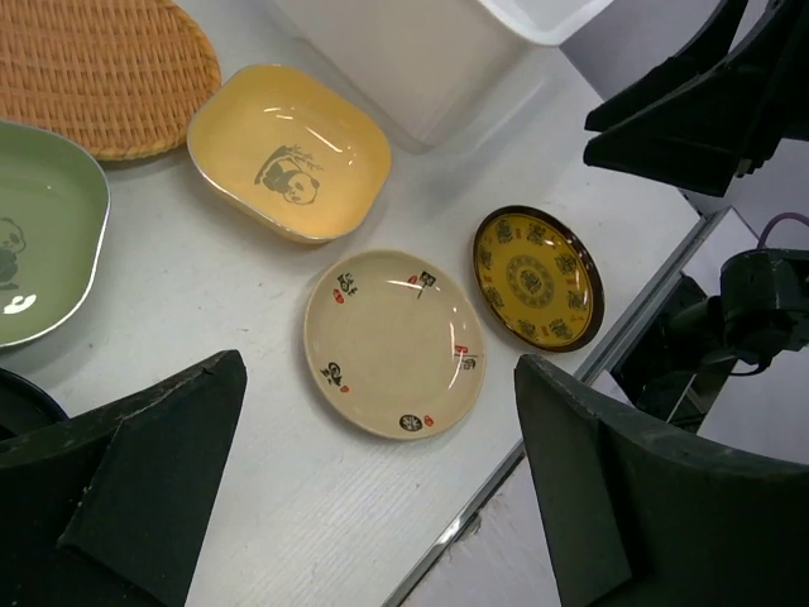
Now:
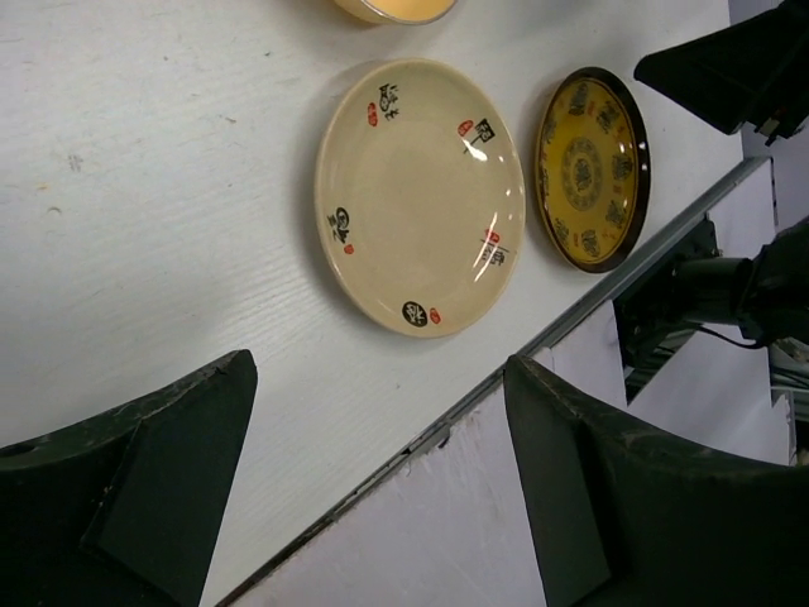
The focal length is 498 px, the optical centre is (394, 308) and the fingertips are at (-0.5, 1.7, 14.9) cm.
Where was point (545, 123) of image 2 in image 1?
[477, 257]
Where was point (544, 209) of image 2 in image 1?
[503, 317]
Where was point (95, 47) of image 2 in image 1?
[161, 315]
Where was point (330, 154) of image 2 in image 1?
[312, 330]
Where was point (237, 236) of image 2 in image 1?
[263, 401]
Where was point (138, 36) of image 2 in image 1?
[183, 301]
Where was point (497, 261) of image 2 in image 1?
[470, 366]
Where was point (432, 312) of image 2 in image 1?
[426, 419]
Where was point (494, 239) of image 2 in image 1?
[463, 351]
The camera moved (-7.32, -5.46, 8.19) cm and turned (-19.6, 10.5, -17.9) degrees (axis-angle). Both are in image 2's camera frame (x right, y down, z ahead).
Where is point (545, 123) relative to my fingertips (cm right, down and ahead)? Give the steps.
Match in image 1: (477, 257)
Lens distortion: small
With the camera's turn undone = (477, 257) rotated by (19.6, -10.5, 17.9) degrees = (429, 93)
Shift in x = 429 − 545 = -116 px
Pixels from centre = 429 − 394 = 35 px
Depth = (focal length × move right − pixels from centre × move ahead) / shift = (498 × (-7.32) − 35 × 8.19) / (-116) = (-3645.36 − 286.65) / (-116) = -3932.01 / (-116) = 33.9 cm
Right of the camera = (x − centre x) × depth / focal length = (545 − 394) × 33.9 / 498 = 10.3 cm
Down from the camera = (y − centre y) × depth / focal length = (123 − 308) × 33.9 / 498 = -12.6 cm
From the fingertips = (right, down, depth) − fingertips = (10.3, -12.6, 33.9) − (-0.5, 1.7, 14.9) = (10.8, -14.3, 19.0) cm
Between the fingers? no
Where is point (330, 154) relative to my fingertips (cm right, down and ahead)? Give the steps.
Match in image 1: (312, 330)
Lens distortion: small
With the camera's turn undone = (312, 330) rotated by (19.6, -10.5, 17.9) degrees = (233, 109)
Shift in x = 233 − 330 = -97 px
Pixels from centre = 233 − 394 = -161 px
Depth = (focal length × move right − pixels from centre × move ahead) / shift = (498 × (-7.32) − (-161) × 8.19) / (-97) = (-3645.36 − (-1318.59)) / (-97) = -2326.77 / (-97) = 24.0 cm
Right of the camera = (x − centre x) × depth / focal length = (330 − 394) × 24.0 / 498 = -3.1 cm
Down from the camera = (y − centre y) × depth / focal length = (154 − 308) × 24.0 / 498 = -7.4 cm
From the fingertips = (right, down, depth) − fingertips = (-3.1, -7.4, 24.0) − (-0.5, 1.7, 14.9) = (-2.6, -9.1, 9.1) cm
Between the fingers? no
